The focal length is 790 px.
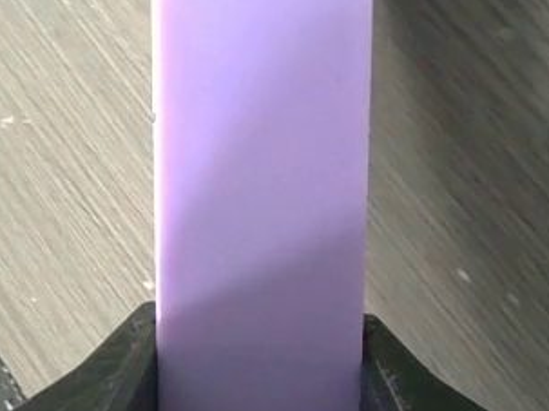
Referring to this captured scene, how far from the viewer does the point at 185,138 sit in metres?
0.114

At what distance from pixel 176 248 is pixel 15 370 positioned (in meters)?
0.248

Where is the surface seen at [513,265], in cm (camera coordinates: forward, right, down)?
(15.7, 4.8, 1.2)

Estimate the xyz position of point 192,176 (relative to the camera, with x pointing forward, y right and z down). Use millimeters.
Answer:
(115, -12, -4)

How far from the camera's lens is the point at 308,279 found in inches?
4.58

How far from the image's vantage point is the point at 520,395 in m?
0.165

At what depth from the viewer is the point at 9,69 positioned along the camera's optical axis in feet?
0.847

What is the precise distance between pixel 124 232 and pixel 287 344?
0.450 feet

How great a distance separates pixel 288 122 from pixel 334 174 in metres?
0.010

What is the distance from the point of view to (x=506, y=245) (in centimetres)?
15.6

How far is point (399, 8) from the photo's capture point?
0.509ft

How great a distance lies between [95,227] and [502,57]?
15.3cm

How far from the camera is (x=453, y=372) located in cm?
17.5

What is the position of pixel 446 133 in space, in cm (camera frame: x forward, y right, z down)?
(15.7, 3.4, -1.4)

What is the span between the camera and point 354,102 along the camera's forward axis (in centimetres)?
11.3

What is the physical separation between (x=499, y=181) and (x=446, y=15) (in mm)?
33

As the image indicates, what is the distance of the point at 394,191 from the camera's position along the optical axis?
0.170 meters
